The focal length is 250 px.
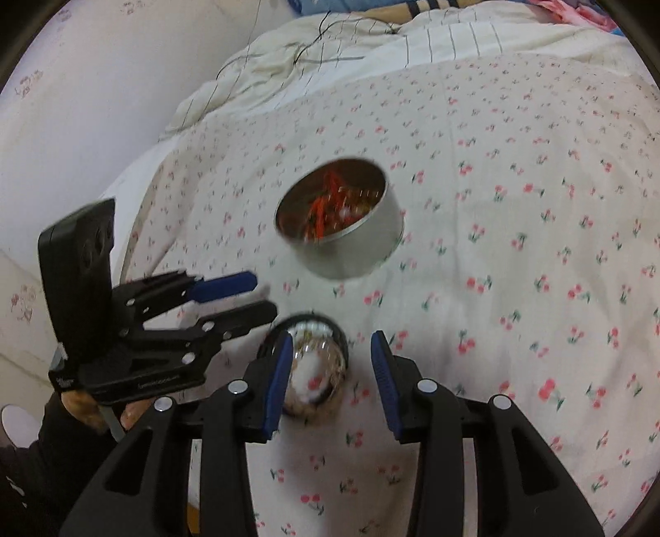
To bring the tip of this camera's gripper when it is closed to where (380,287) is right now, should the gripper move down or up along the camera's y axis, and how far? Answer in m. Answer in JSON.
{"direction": "up", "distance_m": 0.029}

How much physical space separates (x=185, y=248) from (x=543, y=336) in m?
0.470

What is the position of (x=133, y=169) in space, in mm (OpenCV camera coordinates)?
(-520, -282, 472)

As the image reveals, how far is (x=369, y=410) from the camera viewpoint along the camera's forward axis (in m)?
0.136

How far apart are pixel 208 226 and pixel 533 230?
0.411 meters

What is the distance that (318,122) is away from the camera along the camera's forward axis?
0.362 metres

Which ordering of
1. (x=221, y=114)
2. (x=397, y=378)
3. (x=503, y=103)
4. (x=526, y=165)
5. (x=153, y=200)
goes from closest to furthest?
(x=397, y=378), (x=526, y=165), (x=503, y=103), (x=153, y=200), (x=221, y=114)

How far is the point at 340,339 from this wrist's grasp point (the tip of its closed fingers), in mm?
51

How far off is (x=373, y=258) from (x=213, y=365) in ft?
0.565

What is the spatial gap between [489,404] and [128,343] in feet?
0.610

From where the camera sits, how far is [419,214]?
0.196 m

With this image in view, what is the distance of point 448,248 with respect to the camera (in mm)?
165

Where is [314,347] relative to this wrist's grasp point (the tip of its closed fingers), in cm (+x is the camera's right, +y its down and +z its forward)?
(-1.4, 1.7, 5.8)

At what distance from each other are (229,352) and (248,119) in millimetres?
622

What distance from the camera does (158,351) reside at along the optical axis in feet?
0.398

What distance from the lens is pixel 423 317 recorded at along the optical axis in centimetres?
15.7

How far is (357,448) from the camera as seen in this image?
0.402 ft

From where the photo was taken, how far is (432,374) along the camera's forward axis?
132mm

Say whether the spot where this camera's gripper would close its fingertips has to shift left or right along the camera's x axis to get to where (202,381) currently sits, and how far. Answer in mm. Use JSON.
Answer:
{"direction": "left", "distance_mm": 70}

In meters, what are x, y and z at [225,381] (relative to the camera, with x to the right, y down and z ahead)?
(-0.092, 0.092, 0.196)

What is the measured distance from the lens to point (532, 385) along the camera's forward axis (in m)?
0.091

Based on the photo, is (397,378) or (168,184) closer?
(397,378)

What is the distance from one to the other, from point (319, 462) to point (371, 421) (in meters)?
0.046

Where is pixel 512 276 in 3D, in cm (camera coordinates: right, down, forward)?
(11.9, -0.1, 13.6)

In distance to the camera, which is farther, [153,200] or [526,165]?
[153,200]

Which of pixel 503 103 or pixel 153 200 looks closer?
pixel 503 103

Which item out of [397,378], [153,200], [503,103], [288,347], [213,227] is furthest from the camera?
[153,200]
